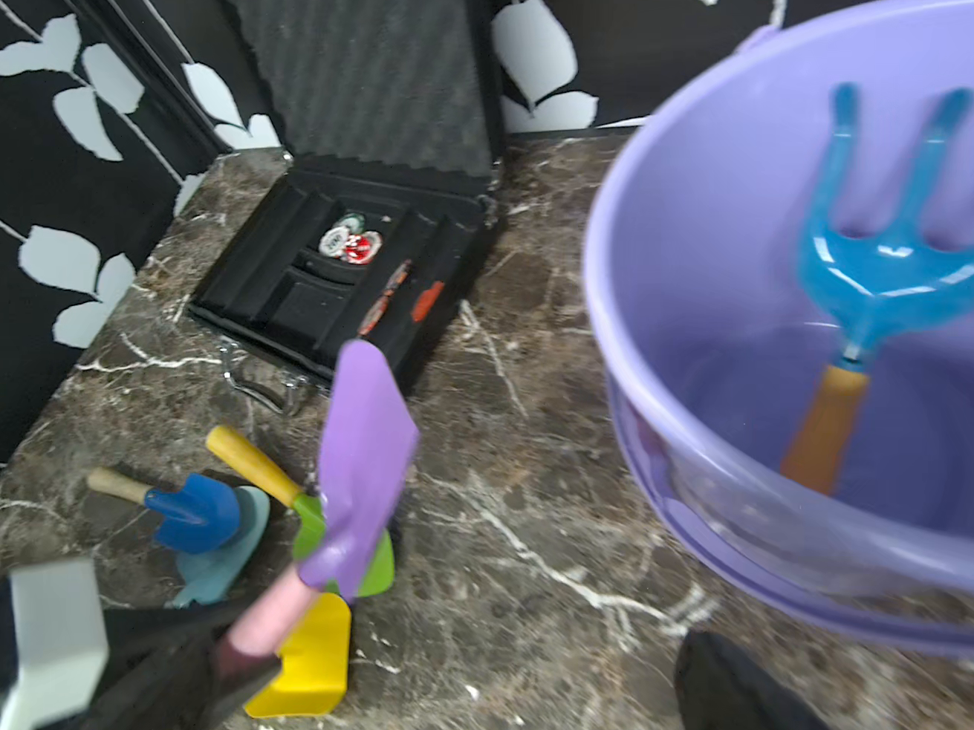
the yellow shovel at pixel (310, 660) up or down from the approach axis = down
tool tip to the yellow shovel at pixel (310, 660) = 29 cm
